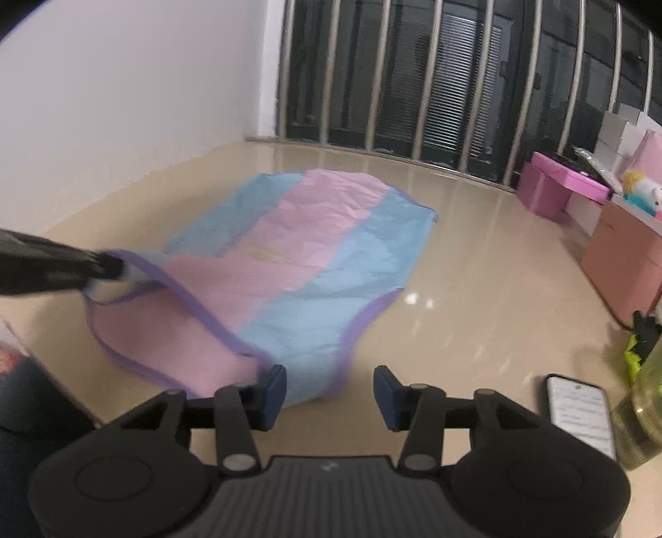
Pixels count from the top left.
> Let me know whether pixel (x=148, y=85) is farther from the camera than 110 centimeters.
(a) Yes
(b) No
b
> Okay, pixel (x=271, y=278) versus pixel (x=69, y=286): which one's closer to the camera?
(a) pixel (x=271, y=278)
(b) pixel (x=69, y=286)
b
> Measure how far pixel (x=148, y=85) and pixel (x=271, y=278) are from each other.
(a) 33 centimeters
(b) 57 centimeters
b
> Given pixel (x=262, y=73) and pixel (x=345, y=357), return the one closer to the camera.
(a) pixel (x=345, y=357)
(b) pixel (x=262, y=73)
a
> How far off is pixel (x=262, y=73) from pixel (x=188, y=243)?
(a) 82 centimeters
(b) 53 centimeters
a
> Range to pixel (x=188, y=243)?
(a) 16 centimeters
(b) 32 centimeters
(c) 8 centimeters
b
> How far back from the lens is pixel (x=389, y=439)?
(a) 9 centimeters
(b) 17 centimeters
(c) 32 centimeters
b
